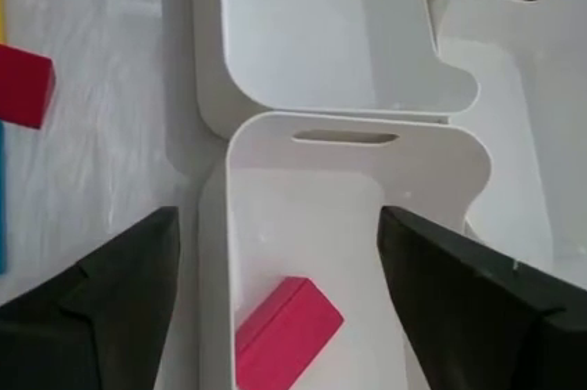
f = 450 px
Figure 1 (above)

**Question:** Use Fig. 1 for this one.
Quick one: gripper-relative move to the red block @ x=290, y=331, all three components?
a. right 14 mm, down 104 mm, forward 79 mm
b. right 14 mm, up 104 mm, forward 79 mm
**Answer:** a.

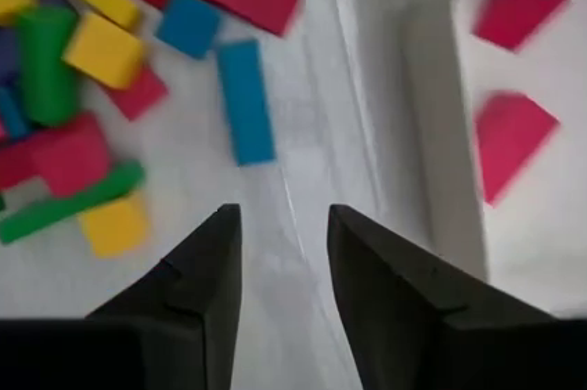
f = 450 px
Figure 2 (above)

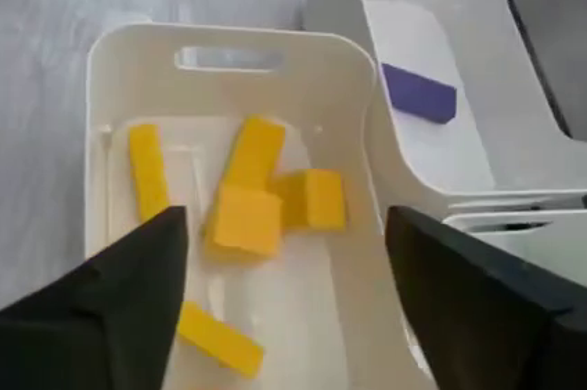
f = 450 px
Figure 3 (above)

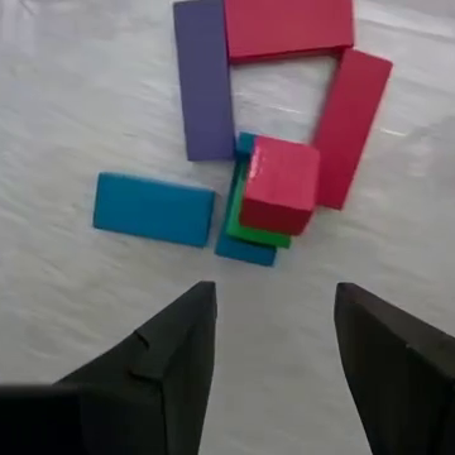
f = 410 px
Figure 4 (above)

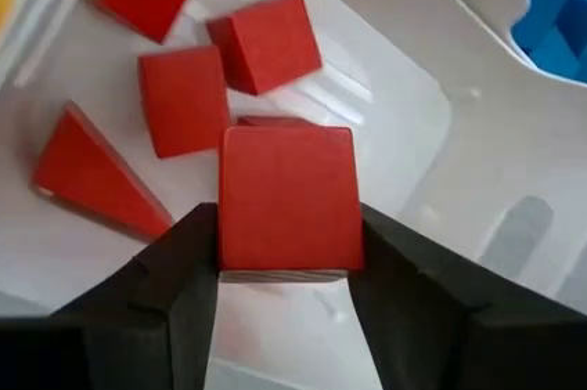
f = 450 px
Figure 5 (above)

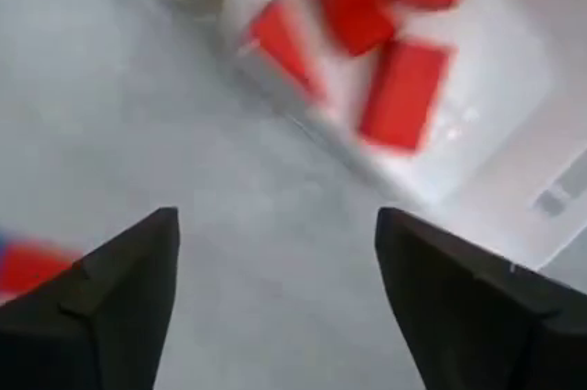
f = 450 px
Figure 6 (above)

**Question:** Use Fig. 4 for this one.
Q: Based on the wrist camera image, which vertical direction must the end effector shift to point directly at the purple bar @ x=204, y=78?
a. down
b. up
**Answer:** b.

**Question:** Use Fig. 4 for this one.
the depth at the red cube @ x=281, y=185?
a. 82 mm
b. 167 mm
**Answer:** b.

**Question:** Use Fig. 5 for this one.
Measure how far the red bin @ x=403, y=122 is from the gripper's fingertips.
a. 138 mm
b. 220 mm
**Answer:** a.

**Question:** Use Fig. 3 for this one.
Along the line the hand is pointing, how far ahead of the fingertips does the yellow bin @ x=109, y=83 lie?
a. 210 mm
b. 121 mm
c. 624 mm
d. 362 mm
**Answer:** b.

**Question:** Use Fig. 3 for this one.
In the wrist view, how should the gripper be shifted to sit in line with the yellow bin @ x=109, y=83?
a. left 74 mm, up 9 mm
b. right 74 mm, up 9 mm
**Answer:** a.

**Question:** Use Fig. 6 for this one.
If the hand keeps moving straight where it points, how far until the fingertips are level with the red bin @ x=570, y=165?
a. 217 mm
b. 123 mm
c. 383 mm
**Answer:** b.

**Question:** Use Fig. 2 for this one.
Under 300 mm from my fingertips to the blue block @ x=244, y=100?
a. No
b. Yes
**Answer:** b.

